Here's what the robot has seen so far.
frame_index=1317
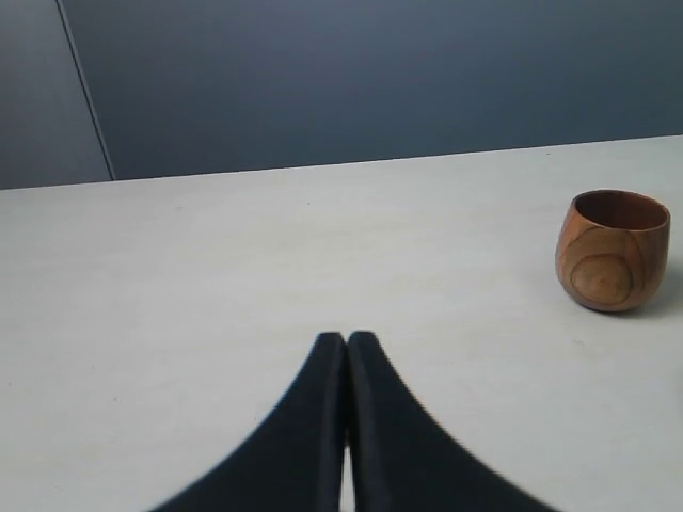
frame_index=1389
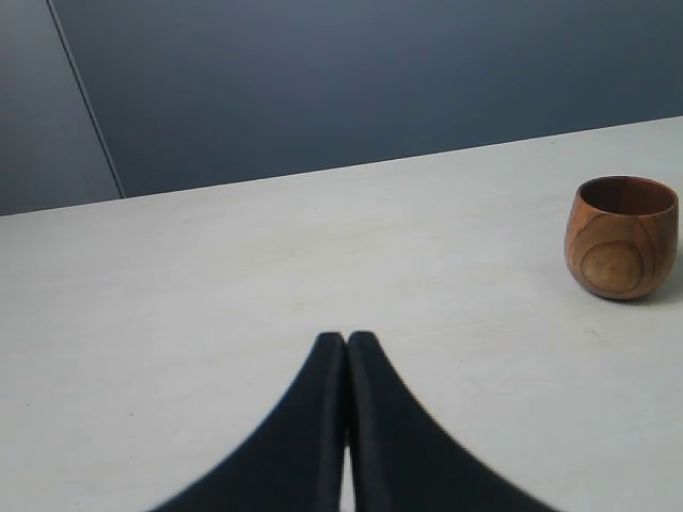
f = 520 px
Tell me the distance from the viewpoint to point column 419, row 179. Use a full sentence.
Along the camera's viewing axis, point column 419, row 179 is 0.626 m out.
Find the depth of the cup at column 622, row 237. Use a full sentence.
By my estimate, the cup at column 622, row 237 is 0.364 m from the camera.
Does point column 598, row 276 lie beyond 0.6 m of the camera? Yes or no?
No.
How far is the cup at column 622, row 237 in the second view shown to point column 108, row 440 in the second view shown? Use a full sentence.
Measured point to point, the cup at column 622, row 237 in the second view shown and point column 108, row 440 in the second view shown are 0.368 m apart.
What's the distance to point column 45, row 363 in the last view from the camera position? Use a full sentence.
The camera depth at point column 45, row 363 in the last view is 0.417 m.
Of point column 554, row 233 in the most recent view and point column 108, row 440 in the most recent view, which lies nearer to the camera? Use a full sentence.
Of point column 554, row 233 in the most recent view and point column 108, row 440 in the most recent view, nearest the camera position is point column 108, row 440 in the most recent view.
